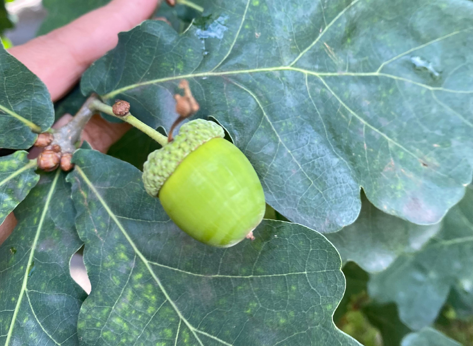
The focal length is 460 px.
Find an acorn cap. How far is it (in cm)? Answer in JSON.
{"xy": [177, 153], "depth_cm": 9.6}
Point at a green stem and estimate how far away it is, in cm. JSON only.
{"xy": [130, 121], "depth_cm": 10.7}
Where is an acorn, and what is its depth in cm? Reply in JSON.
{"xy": [206, 185], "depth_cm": 9.2}
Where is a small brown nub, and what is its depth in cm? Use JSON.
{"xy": [183, 106], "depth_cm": 8.5}
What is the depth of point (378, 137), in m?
0.110
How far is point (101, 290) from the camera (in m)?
0.106
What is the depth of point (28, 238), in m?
0.115
